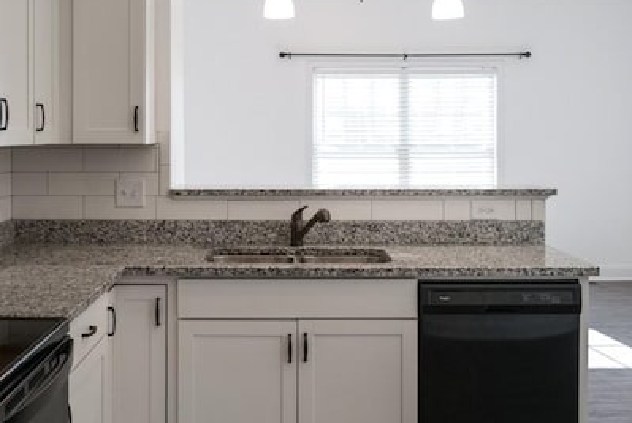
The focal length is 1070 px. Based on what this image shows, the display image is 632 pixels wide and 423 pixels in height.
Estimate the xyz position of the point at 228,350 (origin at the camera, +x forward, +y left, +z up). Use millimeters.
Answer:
(3603, 295, -471)

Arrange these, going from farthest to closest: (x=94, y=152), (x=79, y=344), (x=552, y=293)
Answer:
1. (x=94, y=152)
2. (x=552, y=293)
3. (x=79, y=344)

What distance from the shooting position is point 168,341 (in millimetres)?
3604

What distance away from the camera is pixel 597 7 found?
959cm

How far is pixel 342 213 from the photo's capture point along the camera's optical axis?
4.21 m

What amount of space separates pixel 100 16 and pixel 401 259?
1.41 m

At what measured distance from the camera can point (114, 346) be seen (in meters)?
3.60

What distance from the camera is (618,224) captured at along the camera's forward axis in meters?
9.59

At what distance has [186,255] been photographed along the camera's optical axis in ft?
12.7

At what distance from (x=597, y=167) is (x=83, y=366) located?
741cm

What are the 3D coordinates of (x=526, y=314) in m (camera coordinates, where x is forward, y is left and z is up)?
(3.55, -0.70, -0.34)

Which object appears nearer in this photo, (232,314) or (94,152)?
(232,314)

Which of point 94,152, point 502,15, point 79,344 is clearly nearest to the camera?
point 79,344

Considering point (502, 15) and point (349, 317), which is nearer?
point (349, 317)

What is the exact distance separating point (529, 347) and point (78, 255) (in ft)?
5.32

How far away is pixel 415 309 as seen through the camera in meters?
3.56

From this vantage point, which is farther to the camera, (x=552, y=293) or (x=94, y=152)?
(x=94, y=152)

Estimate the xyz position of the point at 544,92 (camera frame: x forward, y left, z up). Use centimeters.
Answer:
(953, -201, 104)

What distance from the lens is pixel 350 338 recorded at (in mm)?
3595

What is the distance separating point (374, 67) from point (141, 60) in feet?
18.8

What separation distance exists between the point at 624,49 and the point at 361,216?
613 cm

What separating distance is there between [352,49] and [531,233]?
5.48m

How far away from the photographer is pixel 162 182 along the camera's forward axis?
4.25 meters
